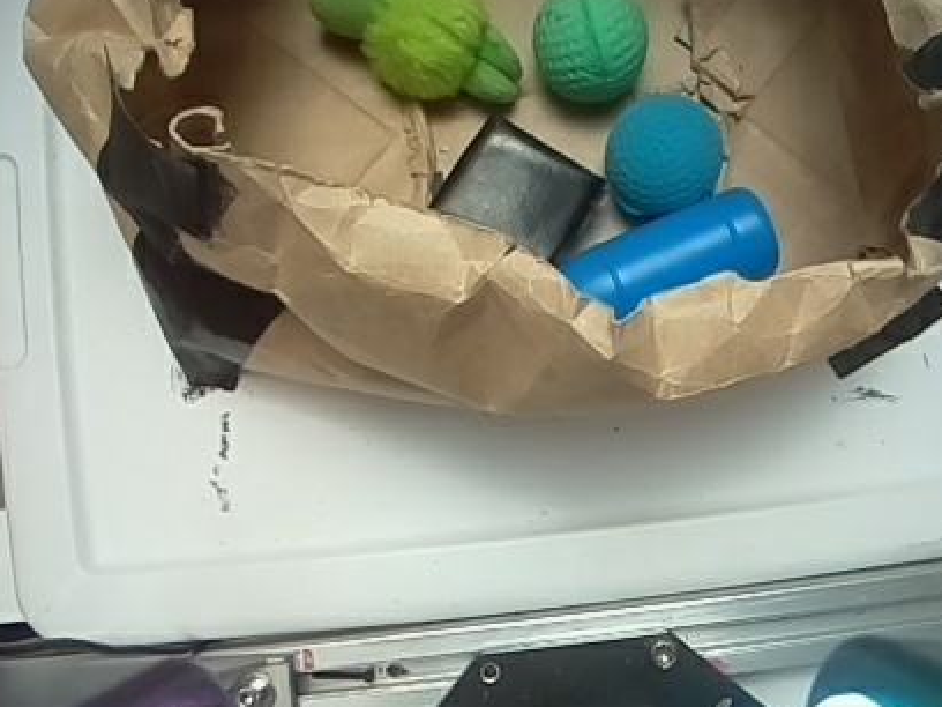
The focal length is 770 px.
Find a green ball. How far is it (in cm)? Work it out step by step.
Pixel: (589, 42)
Opposite edges: (534, 42), (647, 42)
Span in the image = 647 - 534 = 113 px
Physical span ~ 3.9 cm
Depth = focal length * physical span / span in the image = 770 * 3.9 / 113 = 26.6 cm
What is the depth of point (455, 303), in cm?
16.9
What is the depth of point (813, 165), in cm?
27.6
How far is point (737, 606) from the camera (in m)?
0.277
